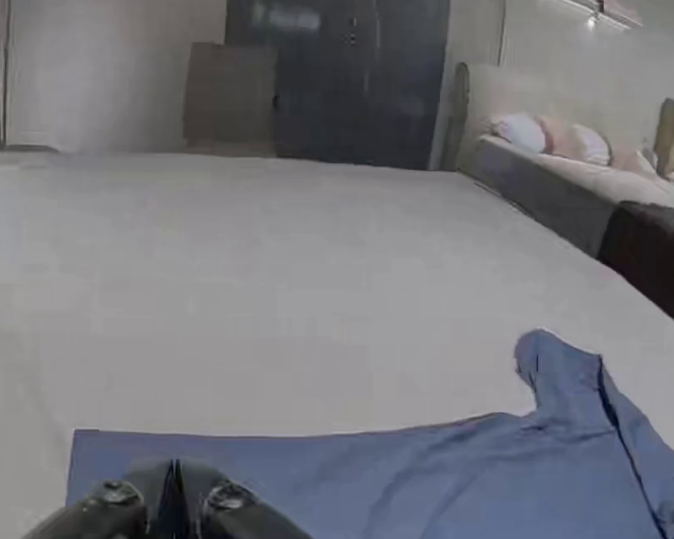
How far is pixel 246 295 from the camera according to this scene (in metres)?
0.61

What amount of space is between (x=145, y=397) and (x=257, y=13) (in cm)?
271.7

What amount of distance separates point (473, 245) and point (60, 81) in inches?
97.93

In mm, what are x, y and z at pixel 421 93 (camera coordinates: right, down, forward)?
(610, -1150, 3099)

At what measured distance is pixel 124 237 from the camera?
0.71 m

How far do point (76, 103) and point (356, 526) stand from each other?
9.170 ft

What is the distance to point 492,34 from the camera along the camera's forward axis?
3.05 meters

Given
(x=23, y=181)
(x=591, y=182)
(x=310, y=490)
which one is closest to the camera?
(x=310, y=490)

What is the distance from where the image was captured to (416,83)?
3057 mm

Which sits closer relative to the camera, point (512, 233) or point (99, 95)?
point (512, 233)

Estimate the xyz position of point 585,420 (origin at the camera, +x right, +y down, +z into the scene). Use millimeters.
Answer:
(288, 162, 490)

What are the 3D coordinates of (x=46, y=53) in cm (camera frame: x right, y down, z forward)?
(-158.2, -127.7, 219.4)

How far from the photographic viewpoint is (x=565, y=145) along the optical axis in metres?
2.85

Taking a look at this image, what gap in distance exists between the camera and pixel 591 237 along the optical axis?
2.06m

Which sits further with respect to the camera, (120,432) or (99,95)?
(99,95)

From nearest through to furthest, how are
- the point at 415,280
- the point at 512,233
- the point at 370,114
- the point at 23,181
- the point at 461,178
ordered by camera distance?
the point at 415,280, the point at 23,181, the point at 512,233, the point at 461,178, the point at 370,114

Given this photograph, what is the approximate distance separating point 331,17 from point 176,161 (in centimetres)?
200.8

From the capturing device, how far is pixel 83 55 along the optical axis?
7.502 feet

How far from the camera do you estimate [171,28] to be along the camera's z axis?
2416 millimetres

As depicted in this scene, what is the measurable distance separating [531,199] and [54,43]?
2.79m

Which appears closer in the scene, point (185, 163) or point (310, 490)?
point (310, 490)

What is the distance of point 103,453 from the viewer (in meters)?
0.33

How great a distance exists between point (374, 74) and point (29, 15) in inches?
84.34
